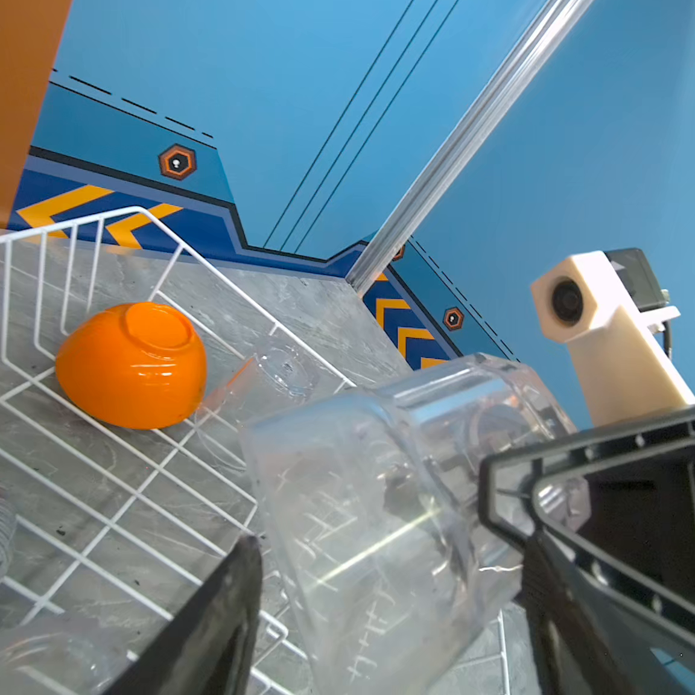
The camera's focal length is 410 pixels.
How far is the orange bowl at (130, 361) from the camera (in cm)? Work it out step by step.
Physical size ≈ 9.4 cm
Edges: (123, 305), (138, 428)
Apparent size = √((138 − 123)² + (428 − 305)²) = 124 px
Distance = focal length × physical size ÷ apparent size = 410 × 9.4 ÷ 124 = 31.1 cm
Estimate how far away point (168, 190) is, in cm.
51.6
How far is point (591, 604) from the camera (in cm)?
7.1
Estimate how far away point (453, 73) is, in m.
0.67
